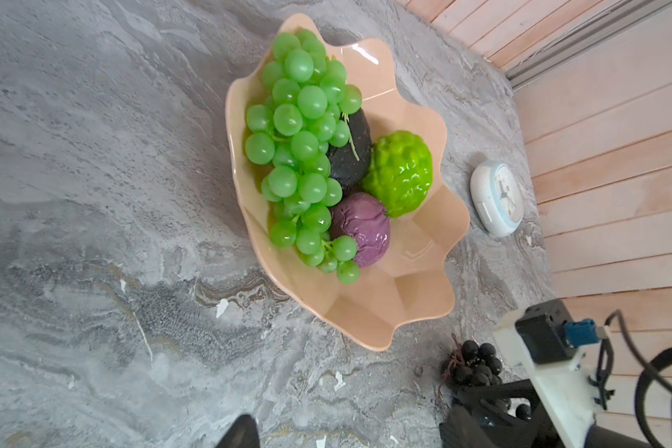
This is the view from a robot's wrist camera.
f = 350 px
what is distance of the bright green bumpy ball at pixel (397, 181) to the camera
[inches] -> 11.8
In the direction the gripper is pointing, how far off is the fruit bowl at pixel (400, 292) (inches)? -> 7.8
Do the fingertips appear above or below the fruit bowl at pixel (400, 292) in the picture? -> below
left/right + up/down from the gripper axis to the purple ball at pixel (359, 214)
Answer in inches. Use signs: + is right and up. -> [+0.4, -1.1]
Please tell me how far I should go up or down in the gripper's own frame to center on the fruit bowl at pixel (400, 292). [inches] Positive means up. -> -4.1
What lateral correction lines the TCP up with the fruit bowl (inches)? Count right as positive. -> +1.9
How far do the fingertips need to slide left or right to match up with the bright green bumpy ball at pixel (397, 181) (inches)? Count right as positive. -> +1.7
